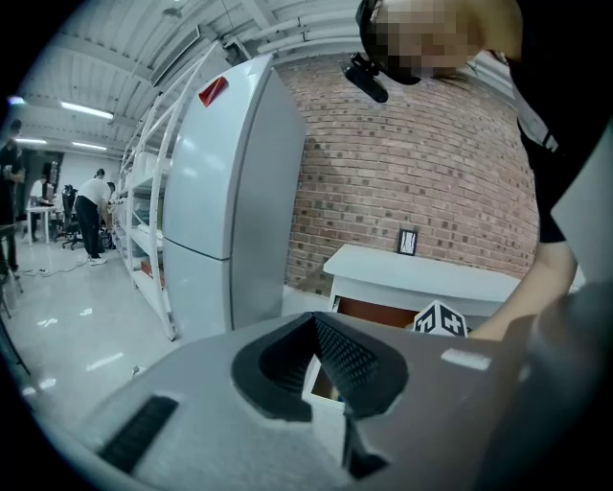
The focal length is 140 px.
Question: What's the z-distance of the brick wall at (421, 174) from the camera? Reply in plain English.
Answer: From the look of it, the brick wall at (421, 174) is 71.1 cm from the camera.

Question: Point to a tall grey fridge, then give the depth in cm.
Answer: (230, 182), 39.2 cm

